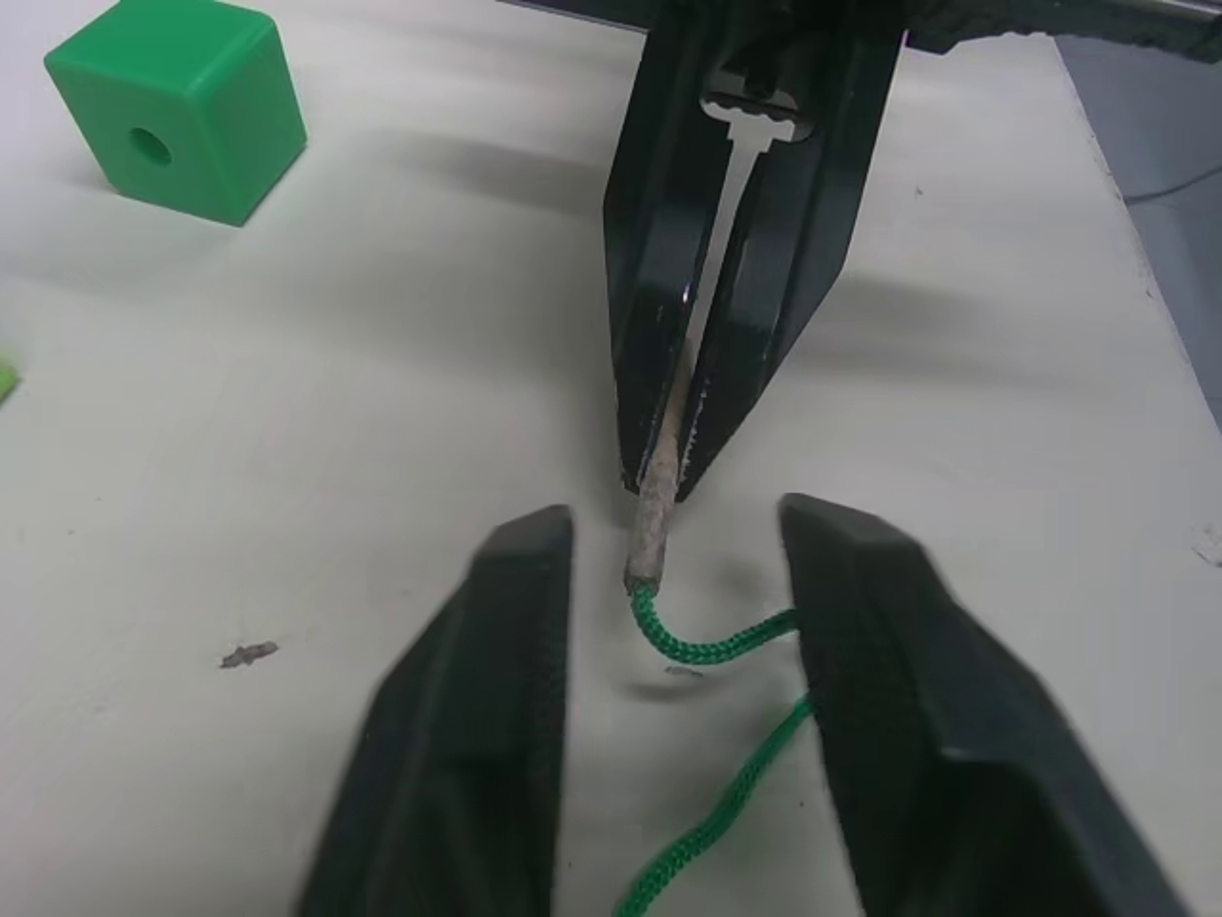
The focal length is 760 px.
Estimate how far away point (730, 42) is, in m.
0.11
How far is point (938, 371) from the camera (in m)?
0.14
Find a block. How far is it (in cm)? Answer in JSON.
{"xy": [176, 86], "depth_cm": 12.6}
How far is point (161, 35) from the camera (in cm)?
13.2
